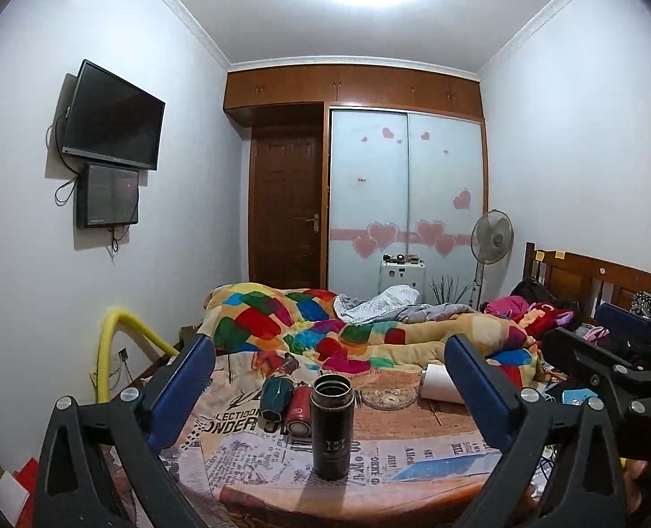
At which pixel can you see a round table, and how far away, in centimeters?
(419,435), 44.8 centimeters

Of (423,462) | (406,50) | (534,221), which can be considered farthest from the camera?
(406,50)

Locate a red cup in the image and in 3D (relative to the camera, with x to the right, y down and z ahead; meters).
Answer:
[297, 412], at (-0.053, 0.283, 0.469)

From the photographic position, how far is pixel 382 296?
1368 millimetres

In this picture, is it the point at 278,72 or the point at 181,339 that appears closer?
the point at 181,339

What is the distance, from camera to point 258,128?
289.1 cm

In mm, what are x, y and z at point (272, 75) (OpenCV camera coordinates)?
(-523, -1821, 2171)

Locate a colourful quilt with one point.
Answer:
[329, 327]

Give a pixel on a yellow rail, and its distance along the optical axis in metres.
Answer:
(105, 346), 0.958 metres

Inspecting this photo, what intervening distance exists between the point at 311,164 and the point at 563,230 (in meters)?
2.514

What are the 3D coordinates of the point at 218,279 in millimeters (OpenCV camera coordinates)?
(-1037, 150, 2535)

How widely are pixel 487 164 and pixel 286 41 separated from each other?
216.7 cm

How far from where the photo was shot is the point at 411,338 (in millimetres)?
995

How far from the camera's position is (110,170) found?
94.6 cm

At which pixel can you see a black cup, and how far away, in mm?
(331, 425), 328 mm

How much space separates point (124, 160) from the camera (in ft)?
3.387

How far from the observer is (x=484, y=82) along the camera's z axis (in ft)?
6.366

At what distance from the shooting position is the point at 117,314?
109.3 cm

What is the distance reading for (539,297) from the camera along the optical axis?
1179 mm

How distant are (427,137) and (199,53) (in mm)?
2143

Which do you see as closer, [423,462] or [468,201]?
[423,462]

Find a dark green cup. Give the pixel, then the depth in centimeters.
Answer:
(276, 396), 51.7 centimeters

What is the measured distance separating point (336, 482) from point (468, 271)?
2.417m
